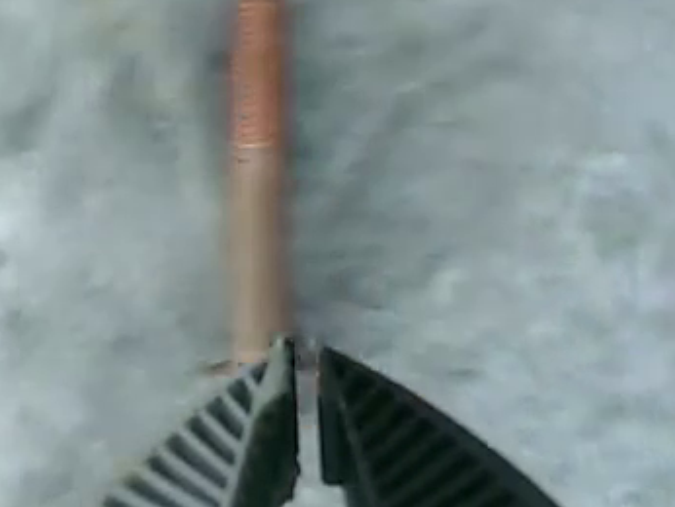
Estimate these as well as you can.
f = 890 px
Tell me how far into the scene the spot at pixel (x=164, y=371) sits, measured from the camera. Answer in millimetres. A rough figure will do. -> 161 mm
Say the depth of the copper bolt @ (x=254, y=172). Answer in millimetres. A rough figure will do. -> 151 mm
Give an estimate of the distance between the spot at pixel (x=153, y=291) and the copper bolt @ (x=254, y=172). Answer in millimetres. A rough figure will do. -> 29 mm
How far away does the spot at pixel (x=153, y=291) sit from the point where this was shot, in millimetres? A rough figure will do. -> 159 mm
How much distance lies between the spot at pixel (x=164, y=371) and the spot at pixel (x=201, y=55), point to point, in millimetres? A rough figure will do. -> 56 mm
